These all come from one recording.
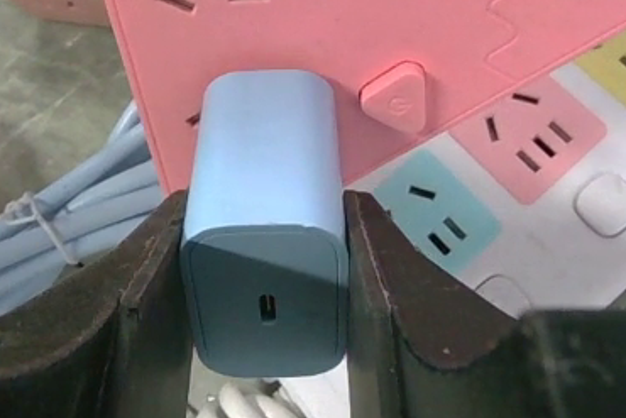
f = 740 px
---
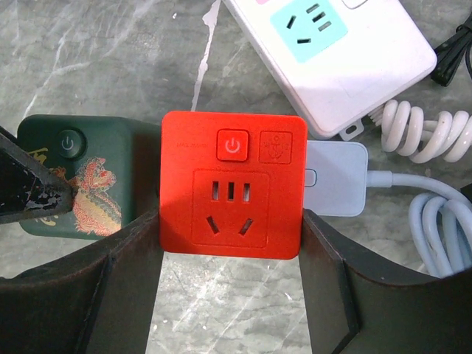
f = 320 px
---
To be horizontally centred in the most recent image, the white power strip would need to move left.
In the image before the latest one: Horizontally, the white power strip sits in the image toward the right.
